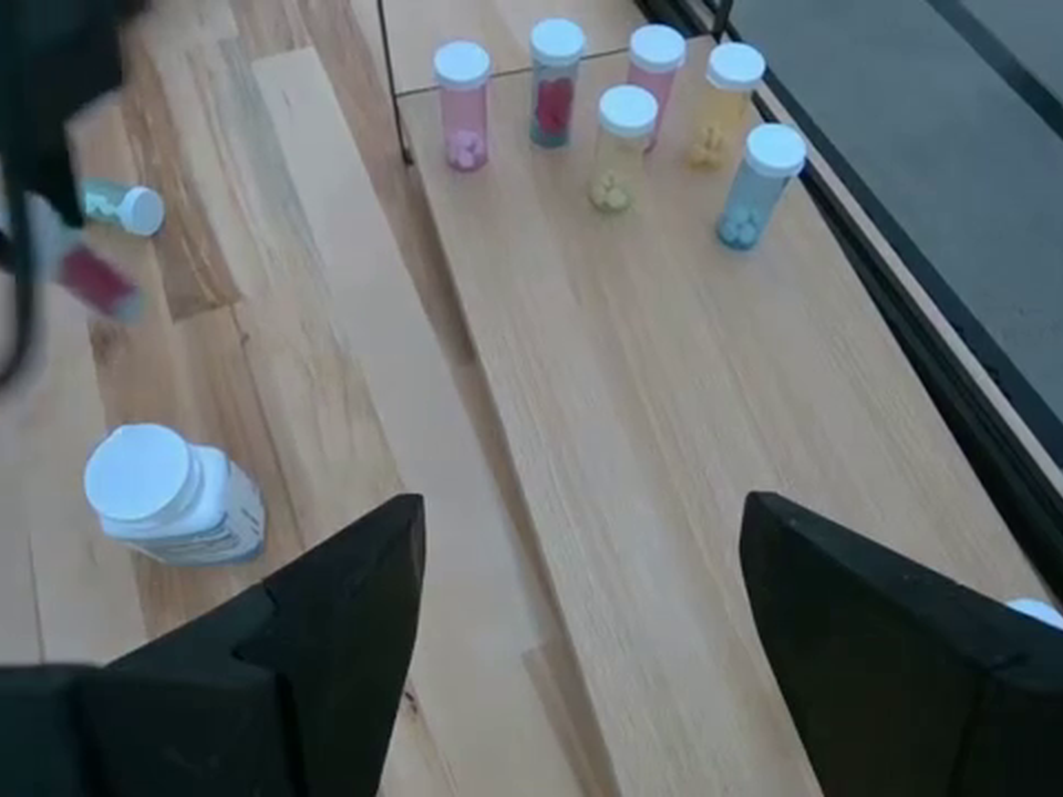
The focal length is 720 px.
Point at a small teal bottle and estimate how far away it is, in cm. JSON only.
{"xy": [773, 153], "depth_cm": 31.5}
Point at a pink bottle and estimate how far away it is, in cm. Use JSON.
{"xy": [459, 63], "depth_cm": 33.8}
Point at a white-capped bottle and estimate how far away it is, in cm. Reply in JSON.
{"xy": [173, 497], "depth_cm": 26.9}
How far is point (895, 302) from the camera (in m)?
0.39
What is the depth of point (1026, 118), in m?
1.61
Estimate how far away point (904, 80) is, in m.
1.65
